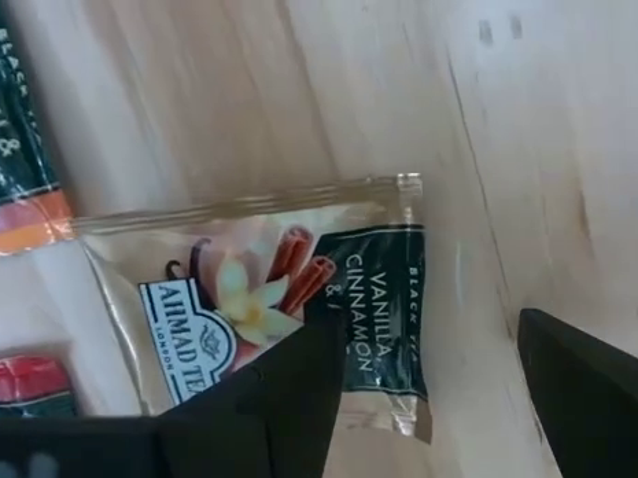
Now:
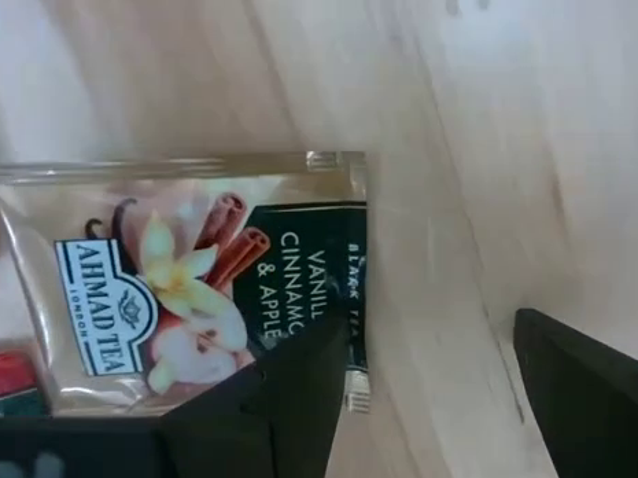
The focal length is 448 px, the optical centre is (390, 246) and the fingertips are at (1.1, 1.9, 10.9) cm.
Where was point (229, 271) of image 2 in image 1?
[300, 297]
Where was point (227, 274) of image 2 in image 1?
[298, 300]
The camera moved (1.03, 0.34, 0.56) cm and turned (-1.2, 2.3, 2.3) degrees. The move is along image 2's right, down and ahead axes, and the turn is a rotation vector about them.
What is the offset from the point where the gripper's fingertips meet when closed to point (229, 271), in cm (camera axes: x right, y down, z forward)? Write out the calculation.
In image 1: (300, 297)
Lens distortion: small
Without the rotation = (300, 297) rotated by (1.2, -2.3, -2.3) degrees = (283, 292)
Disparity in x = 283 - 229 = 54 px
Pixels from centre = 283 - 390 = -107 px
Depth = (focal length · move right - pixels from centre · move ahead) / disparity = (448 · 1.03 - (-107) · 0.56) / 54 = (461.44 - (-59.92)) / 54 = 521.36 / 54 = 9.7 cm
Right of the camera = (x - centre x) · depth / focal length = (229 - 390) · 9.7 / 448 = -3.5 cm
Down from the camera = (y - centre y) · depth / focal length = (271 - 246) · 9.7 / 448 = 0.5 cm
Offset = (right, down, depth) - fingertips = (-3.5, 0.5, 9.7) - (1.1, 1.9, 10.9) = (-4.6, -1.4, -1.2) cm
Would closing now pinch that exact spot? maybe
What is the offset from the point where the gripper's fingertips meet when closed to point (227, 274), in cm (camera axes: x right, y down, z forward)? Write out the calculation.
In image 1: (298, 300)
Lens distortion: small
Without the rotation = (298, 300) rotated by (1.2, -2.3, -2.3) degrees = (281, 295)
Disparity in x = 281 - 227 = 54 px
Pixels from centre = 281 - 390 = -109 px
Depth = (focal length · move right - pixels from centre · move ahead) / disparity = (448 · 1.03 - (-109) · 0.56) / 54 = (461.44 - (-61.04)) / 54 = 522.48 / 54 = 9.7 cm
Right of the camera = (x - centre x) · depth / focal length = (227 - 390) · 9.7 / 448 = -3.5 cm
Down from the camera = (y - centre y) · depth / focal length = (274 - 246) · 9.7 / 448 = 0.6 cm
Offset = (right, down, depth) - fingertips = (-3.5, 0.6, 9.7) - (1.1, 1.9, 10.9) = (-4.6, -1.3, -1.2) cm
Would closing now pinch that exact spot? maybe
